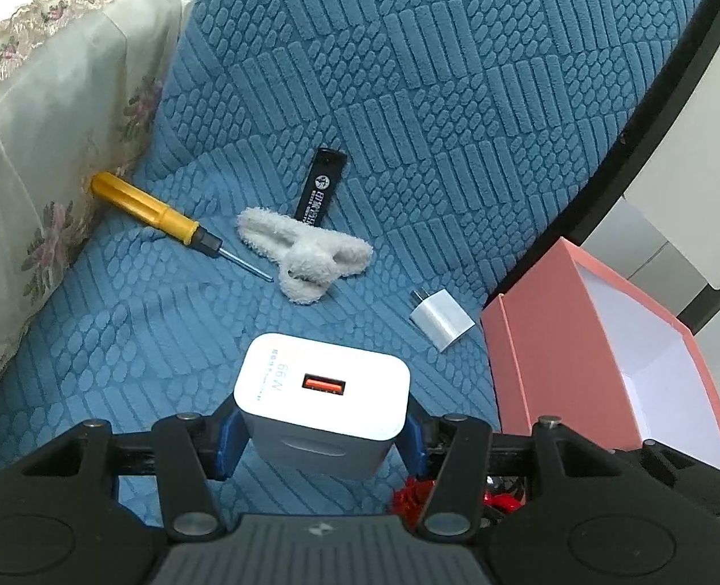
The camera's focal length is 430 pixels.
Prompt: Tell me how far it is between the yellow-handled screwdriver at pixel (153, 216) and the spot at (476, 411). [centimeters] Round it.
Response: approximately 30 cm

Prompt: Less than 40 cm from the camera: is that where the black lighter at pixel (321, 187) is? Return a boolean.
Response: true

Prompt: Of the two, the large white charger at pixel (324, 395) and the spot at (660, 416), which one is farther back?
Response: the spot at (660, 416)

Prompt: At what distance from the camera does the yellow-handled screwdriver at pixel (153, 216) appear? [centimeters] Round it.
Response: approximately 29 cm

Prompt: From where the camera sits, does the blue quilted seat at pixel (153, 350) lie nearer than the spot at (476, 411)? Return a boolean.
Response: true

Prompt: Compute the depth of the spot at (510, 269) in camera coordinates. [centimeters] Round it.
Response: approximately 41 cm

